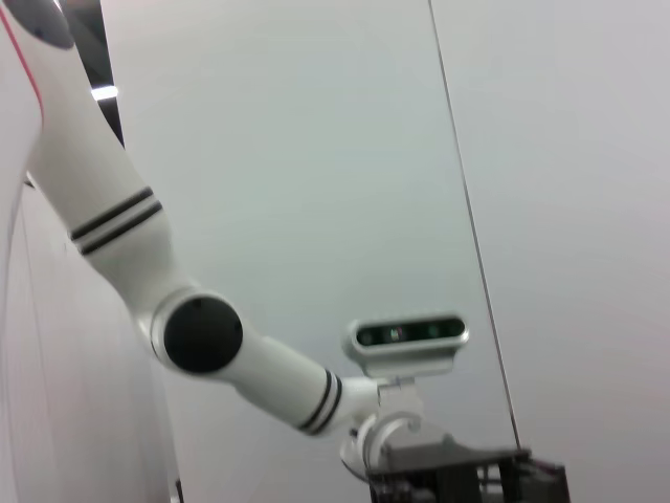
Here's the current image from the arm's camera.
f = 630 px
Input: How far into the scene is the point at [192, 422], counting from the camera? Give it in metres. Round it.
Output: 0.71 m.
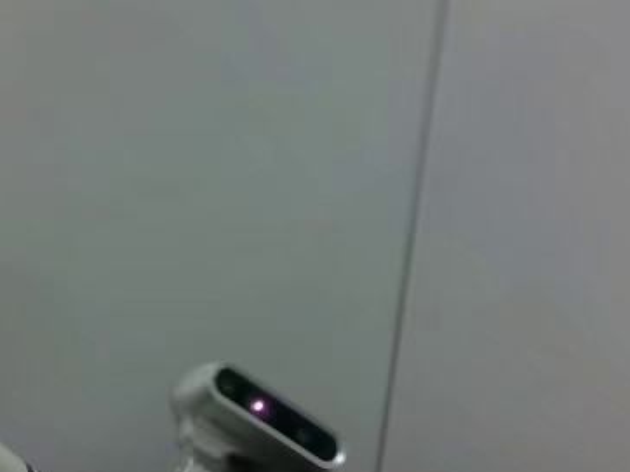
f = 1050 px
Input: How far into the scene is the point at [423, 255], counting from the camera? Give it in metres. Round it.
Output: 0.73 m.
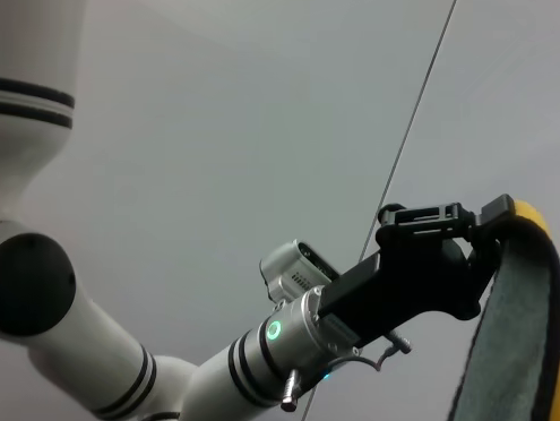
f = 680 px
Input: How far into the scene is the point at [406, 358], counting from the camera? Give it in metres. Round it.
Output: 0.70 m.
